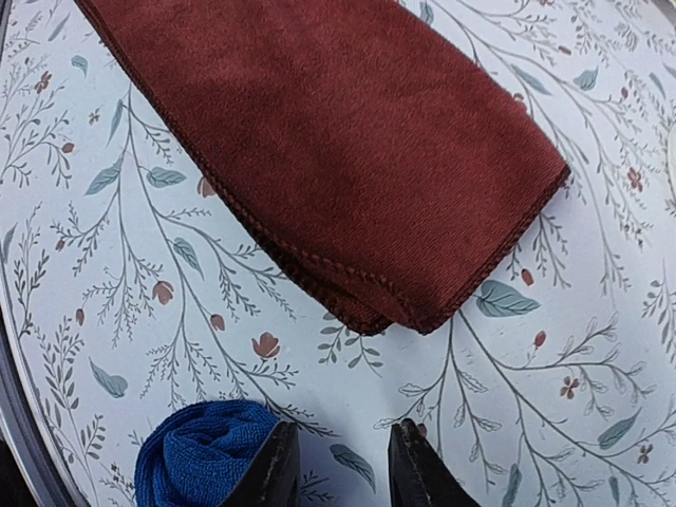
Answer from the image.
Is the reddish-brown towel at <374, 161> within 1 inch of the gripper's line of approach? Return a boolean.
False
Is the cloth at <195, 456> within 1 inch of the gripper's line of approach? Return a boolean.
False
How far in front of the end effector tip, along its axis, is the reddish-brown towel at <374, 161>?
About 10.0 centimeters.
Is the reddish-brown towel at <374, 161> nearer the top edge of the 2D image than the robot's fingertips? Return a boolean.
True.
